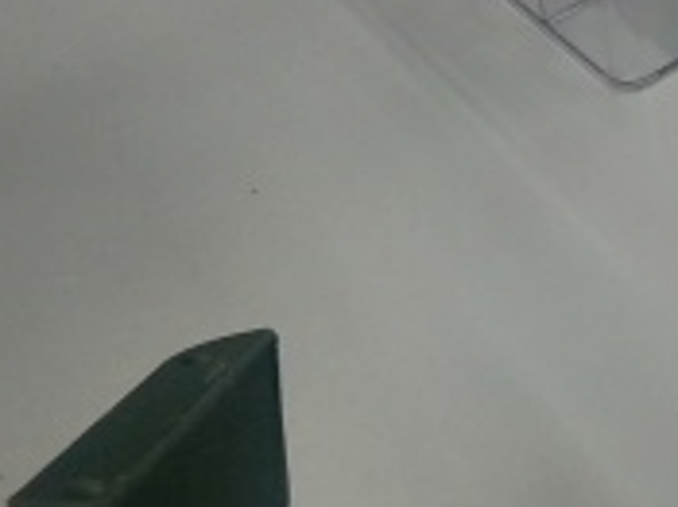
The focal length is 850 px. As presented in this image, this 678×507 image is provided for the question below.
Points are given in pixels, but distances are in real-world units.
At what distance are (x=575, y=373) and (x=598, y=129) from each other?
0.079 m

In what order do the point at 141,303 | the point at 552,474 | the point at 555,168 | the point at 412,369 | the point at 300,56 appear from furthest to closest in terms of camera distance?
the point at 300,56, the point at 141,303, the point at 555,168, the point at 412,369, the point at 552,474

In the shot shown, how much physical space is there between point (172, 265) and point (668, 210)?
0.139m

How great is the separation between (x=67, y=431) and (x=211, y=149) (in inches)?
3.83

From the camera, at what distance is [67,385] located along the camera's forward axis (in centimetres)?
24.1

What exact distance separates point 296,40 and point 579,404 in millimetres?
173

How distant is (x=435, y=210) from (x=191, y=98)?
0.349 ft

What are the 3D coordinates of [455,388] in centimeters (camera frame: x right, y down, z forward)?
(2.7, 3.2, 19.7)

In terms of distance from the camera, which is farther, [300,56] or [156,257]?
[300,56]

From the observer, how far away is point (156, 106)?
0.999 ft

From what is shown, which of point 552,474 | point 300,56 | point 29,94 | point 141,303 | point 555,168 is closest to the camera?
point 552,474

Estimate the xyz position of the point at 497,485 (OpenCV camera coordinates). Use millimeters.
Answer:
(34, 51, 178)

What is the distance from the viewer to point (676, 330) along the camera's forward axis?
18.5cm

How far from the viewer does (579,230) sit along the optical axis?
21.2 cm

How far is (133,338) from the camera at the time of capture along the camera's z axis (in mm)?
242

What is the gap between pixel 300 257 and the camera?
0.240m

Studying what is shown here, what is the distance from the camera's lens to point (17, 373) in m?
0.250

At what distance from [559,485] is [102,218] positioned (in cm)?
16.7

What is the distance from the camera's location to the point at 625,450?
6.76 inches

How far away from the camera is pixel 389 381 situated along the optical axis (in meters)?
0.205

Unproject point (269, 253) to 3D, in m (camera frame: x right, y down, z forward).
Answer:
(-0.018, 0.000, 0.245)

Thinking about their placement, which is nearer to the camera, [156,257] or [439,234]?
[439,234]

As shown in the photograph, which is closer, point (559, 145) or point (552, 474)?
point (552, 474)
